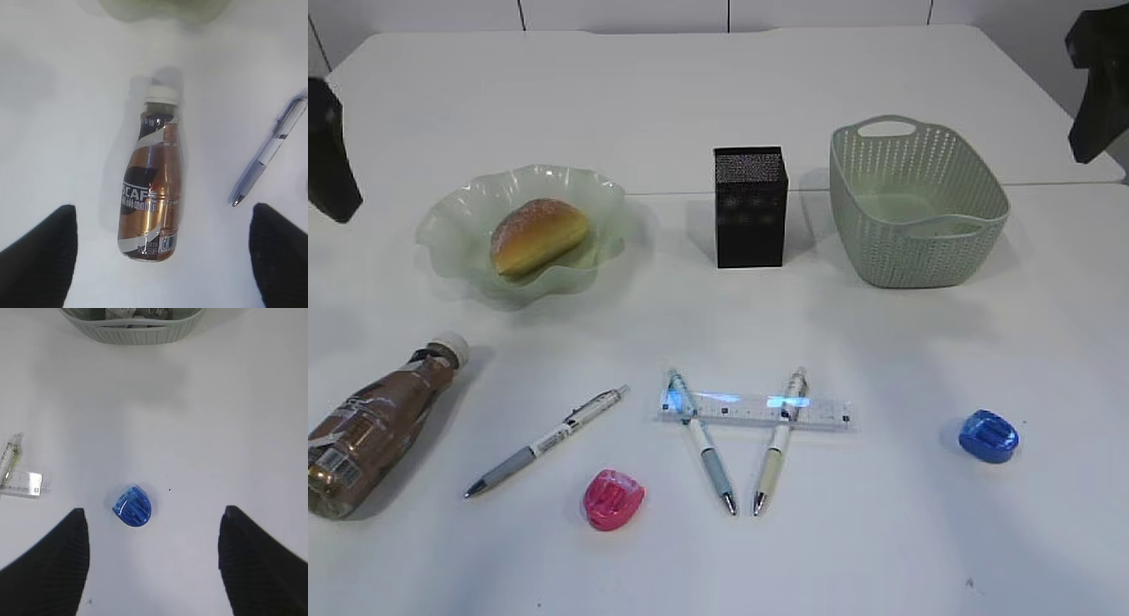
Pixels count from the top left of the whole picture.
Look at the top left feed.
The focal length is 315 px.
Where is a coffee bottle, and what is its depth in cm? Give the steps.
Location: (152, 193)
Opposite edges: (145, 260), (162, 84)
Span in pixels = sqrt((162 - 145)**2 + (260 - 84)**2) = 177 px
Real span ~ 16.2 cm
Depth = focal length * real span / span in pixels = 315 * 16.2 / 177 = 28.8 cm
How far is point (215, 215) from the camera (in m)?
0.346
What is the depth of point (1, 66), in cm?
31.9
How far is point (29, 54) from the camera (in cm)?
32.0
